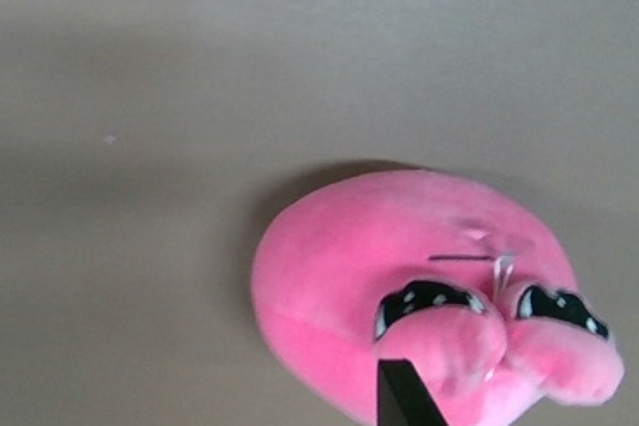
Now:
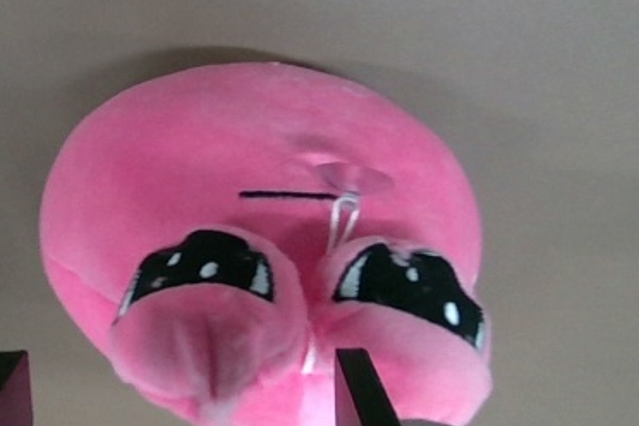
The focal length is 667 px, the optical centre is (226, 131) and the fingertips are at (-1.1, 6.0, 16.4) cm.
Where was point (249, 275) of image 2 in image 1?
[467, 301]
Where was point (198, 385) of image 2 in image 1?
[454, 366]
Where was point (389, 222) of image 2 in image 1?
[529, 274]
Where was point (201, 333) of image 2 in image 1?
[452, 333]
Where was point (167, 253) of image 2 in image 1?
[398, 295]
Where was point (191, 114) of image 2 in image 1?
[382, 205]
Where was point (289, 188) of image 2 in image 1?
[461, 253]
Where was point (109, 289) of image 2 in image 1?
[339, 327]
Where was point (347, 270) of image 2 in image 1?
[521, 301]
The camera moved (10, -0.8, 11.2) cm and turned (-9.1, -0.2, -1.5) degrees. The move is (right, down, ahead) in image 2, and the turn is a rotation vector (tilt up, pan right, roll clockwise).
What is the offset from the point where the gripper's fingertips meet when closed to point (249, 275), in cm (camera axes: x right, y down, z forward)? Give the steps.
Match in image 1: (467, 301)
Lens distortion: small
Corrected for the turn = (467, 301) rotated by (9.1, 0.2, 1.5) degrees = (460, 198)
Shift in x = 460 - 249 = 211 px
Pixels from centre = 460 - 226 = 234 px
Depth = (focal length * move right - pixels from centre * move ahead) / shift = (667 * 10 - 234 * 11.2) / 211 = (6670 - 2620.8) / 211 = 4049.2 / 211 = 19.2 cm
Right of the camera = (x - centre x) * depth / focal length = (249 - 226) * 19.2 / 667 = 0.7 cm
Down from the camera = (y - centre y) * depth / focal length = (275 - 131) * 19.2 / 667 = 4.1 cm
From the fingertips = (right, down, depth) - fingertips = (0.7, 4.1, 19.2) - (-1.1, 6.0, 16.4) = (1.8, -1.9, 2.8) cm
Would closing now pinch that exact spot? no
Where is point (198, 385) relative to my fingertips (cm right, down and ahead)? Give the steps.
Match in image 1: (454, 366)
Lens distortion: small
Corrected for the turn = (454, 366) rotated by (9.1, 0.2, 1.5) degrees = (442, 258)
Shift in x = 442 - 198 = 244 px
Pixels from centre = 442 - 226 = 216 px
Depth = (focal length * move right - pixels from centre * move ahead) / shift = (667 * 10 - 216 * 11.2) / 244 = (6670 - 2419.2) / 244 = 4250.8 / 244 = 17.4 cm
Right of the camera = (x - centre x) * depth / focal length = (198 - 226) * 17.4 / 667 = -0.7 cm
Down from the camera = (y - centre y) * depth / focal length = (385 - 131) * 17.4 / 667 = 6.6 cm
From the fingertips = (right, down, depth) - fingertips = (-0.7, 6.6, 17.4) - (-1.1, 6.0, 16.4) = (0.4, 0.6, 1.0) cm
Would closing now pinch that exact spot? maybe
